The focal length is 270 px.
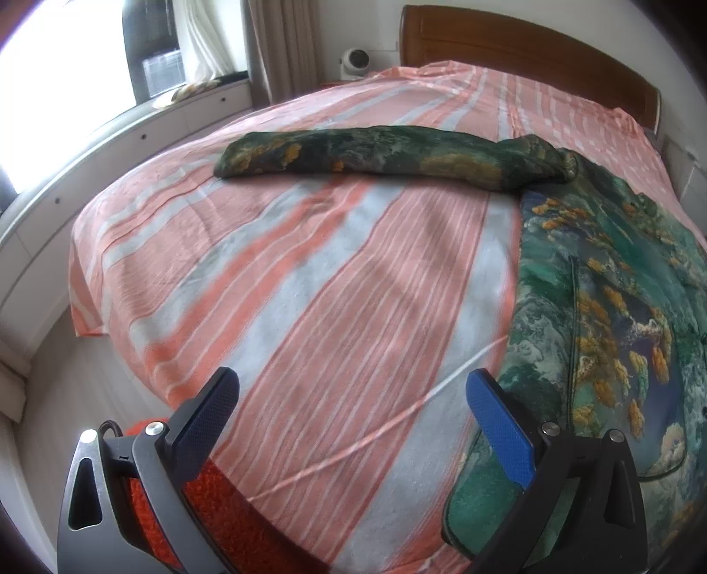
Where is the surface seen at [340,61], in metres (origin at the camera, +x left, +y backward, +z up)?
(0.071, -1.442, 1.681)

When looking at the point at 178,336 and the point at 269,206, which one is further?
the point at 269,206

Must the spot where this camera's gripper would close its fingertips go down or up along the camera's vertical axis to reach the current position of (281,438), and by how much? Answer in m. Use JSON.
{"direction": "down", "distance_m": 0.032}

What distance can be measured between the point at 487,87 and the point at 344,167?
1.244 metres

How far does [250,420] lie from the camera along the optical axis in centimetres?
11.6

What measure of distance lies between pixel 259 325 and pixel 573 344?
171 mm

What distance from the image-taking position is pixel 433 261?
0.574ft

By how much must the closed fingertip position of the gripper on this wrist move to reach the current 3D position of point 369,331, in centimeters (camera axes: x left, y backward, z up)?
(-1.0, -1.3, 1.5)

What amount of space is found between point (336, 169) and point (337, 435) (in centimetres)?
23.5

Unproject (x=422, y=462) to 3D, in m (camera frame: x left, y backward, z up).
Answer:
(-0.032, -0.102, -0.075)

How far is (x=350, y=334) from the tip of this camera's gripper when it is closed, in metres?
0.019

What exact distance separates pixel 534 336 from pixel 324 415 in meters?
0.108

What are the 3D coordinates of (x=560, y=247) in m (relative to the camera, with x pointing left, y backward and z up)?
(-0.147, -0.148, 0.033)

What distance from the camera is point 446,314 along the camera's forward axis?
0.488 feet

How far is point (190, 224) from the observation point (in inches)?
8.20

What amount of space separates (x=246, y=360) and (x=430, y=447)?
10.2cm

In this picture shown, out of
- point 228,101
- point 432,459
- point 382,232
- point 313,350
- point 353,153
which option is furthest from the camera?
point 228,101

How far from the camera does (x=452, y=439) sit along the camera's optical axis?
106 mm

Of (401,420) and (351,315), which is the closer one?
(401,420)

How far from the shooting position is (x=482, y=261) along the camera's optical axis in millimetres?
174

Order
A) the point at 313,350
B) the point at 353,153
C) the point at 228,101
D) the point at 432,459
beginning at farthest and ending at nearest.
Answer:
the point at 228,101, the point at 353,153, the point at 313,350, the point at 432,459

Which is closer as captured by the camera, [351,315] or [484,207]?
[351,315]

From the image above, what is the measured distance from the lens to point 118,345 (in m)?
0.132

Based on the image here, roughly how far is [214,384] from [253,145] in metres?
0.277

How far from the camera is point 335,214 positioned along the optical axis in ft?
0.700

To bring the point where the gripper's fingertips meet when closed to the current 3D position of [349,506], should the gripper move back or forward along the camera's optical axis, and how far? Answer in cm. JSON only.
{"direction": "back", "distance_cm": 3.7}

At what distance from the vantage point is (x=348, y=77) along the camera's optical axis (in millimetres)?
1511
